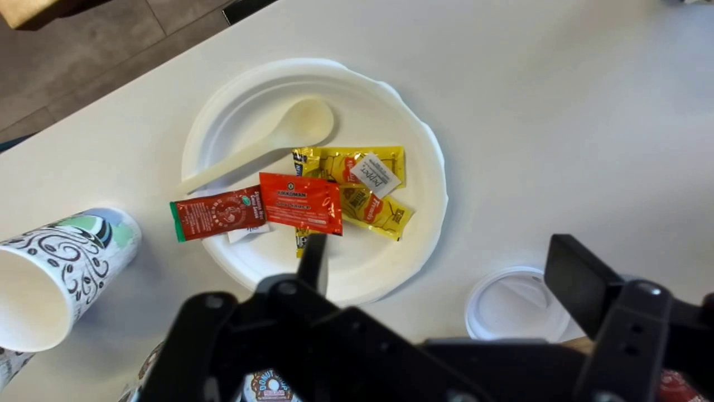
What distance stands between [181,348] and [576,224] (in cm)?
35.1

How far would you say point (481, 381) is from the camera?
8.1 cm

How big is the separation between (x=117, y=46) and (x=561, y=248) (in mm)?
1221

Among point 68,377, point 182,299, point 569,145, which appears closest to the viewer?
point 569,145

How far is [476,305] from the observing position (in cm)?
37.7

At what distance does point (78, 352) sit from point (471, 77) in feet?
1.637

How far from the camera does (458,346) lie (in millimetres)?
95

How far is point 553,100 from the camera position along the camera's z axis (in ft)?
1.056

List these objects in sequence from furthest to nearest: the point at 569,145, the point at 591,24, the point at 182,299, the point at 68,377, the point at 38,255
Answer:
1. the point at 68,377
2. the point at 182,299
3. the point at 569,145
4. the point at 591,24
5. the point at 38,255

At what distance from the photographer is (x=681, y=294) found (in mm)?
373

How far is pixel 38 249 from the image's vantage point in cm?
28.2

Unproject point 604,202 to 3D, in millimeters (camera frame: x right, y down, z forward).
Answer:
(208, 0, 348)

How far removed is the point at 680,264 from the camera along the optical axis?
363 millimetres

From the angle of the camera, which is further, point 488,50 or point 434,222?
point 434,222

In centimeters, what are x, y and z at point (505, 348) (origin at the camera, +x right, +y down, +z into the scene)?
(3.3, 3.3, 9.4)

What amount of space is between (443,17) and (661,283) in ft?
1.001

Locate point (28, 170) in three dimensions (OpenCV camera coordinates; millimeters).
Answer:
(-305, -31, 378)

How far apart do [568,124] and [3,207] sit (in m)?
0.518

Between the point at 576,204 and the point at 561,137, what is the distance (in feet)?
0.204

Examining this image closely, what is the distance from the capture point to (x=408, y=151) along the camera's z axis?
33.8 centimetres

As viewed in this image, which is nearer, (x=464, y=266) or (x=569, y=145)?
(x=569, y=145)

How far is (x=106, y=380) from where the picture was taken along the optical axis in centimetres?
47.0
